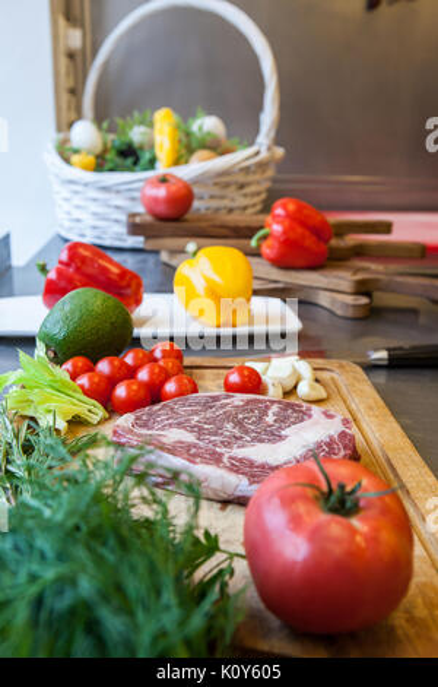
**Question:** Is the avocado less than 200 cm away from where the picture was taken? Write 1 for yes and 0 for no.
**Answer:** 1

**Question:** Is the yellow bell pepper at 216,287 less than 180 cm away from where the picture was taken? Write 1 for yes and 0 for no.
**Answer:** 1

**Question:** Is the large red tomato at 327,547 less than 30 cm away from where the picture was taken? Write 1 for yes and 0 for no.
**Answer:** 0

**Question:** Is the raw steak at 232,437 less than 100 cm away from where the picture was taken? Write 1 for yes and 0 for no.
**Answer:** 1

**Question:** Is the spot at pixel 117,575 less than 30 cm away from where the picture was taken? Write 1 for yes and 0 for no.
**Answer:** 0

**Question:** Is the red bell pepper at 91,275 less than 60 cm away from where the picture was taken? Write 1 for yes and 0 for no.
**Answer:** 0

